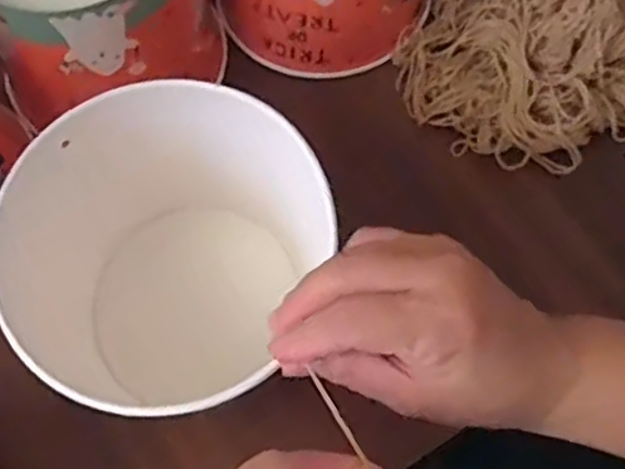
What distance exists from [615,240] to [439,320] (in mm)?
255

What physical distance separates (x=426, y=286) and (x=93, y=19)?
0.245 meters

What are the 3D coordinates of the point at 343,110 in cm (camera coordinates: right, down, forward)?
(2.2, -9.0, 52.2)

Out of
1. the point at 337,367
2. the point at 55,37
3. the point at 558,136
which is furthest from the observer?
the point at 558,136

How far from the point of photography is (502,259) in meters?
0.494

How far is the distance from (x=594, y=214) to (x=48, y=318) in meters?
0.354

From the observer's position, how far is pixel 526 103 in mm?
488

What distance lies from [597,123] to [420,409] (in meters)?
0.289

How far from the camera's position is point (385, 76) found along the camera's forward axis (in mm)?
528

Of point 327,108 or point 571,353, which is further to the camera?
point 327,108

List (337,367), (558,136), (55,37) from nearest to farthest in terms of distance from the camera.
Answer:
(337,367) → (55,37) → (558,136)

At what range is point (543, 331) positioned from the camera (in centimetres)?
32.7

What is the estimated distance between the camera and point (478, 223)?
0.502 meters

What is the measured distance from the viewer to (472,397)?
0.299 metres

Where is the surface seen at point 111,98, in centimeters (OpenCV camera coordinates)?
(-10.4, -7.1, 37.1)

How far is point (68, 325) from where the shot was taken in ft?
1.467

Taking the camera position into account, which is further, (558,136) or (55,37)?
(558,136)

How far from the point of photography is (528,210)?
49.6 centimetres

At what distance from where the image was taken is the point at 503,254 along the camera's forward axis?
19.46 inches

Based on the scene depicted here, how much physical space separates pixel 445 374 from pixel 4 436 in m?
0.283

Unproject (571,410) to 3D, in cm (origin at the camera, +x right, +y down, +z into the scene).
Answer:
(11.0, 7.4, 32.6)

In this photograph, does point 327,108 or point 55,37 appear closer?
point 55,37

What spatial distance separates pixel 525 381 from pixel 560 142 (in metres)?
0.230
